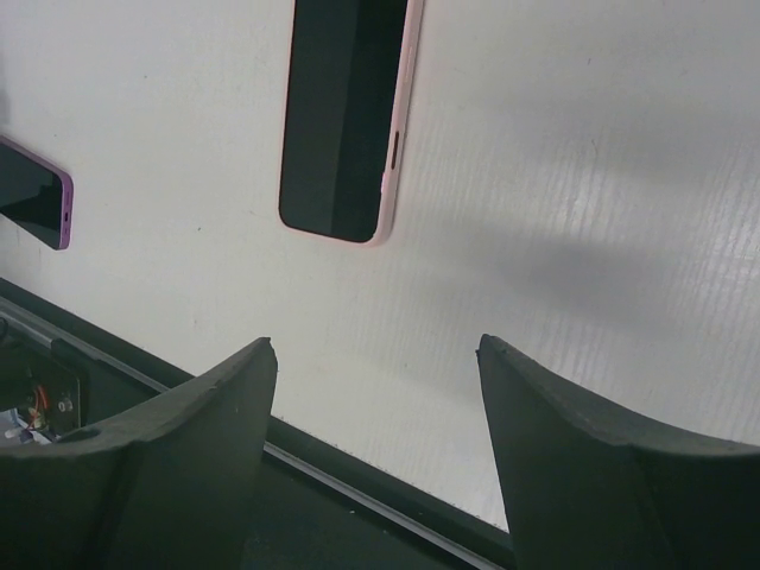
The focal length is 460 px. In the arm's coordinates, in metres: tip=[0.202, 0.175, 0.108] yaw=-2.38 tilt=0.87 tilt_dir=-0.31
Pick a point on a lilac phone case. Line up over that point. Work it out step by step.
Lilac phone case: at (67, 196)
Where the gripper would land: (475, 301)
Offset right in the picture ≈ -0.364 m
Offset up in the picture ≈ 0.062 m
Picture right, in the arm's axes = (cos(yaw), sin(yaw)) = (cos(-2.38), sin(-2.38)) = (-0.724, -0.690)
Picture up, in the arm's axes = (-sin(yaw), cos(yaw)) = (0.690, -0.724)
Move = offset right · picture right + offset up · picture up = -0.364 · (-0.724, -0.690) + 0.062 · (0.690, -0.724) = (0.306, 0.206) m
Goal = tip + move = (0.202, 0.175) + (0.306, 0.206) = (0.508, 0.381) m
Length of the move = √(0.306² + 0.206²) = 0.369 m
Already lined up (within 0.02 m)? 0.369 ≥ 0.02, so no
